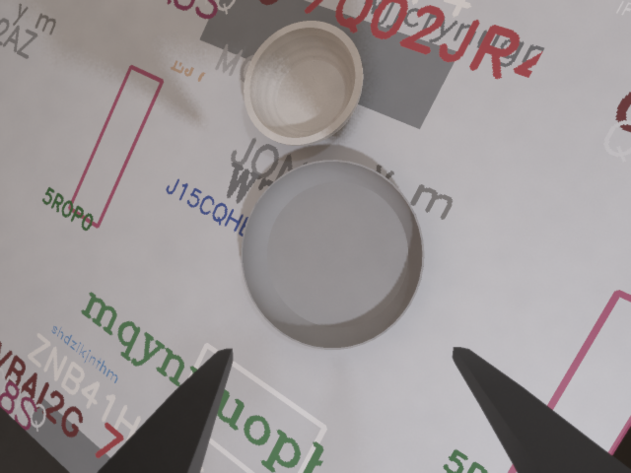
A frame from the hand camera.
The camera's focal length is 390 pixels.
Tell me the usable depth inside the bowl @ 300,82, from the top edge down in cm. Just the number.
2.0
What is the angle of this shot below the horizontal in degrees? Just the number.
72
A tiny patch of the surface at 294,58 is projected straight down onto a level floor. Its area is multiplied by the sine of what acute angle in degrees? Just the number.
45
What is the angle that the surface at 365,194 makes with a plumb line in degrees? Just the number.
89
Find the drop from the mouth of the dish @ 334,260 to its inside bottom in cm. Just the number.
1.9
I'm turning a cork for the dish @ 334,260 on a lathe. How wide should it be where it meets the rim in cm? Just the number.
11.7
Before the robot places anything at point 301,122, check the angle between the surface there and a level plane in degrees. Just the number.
0
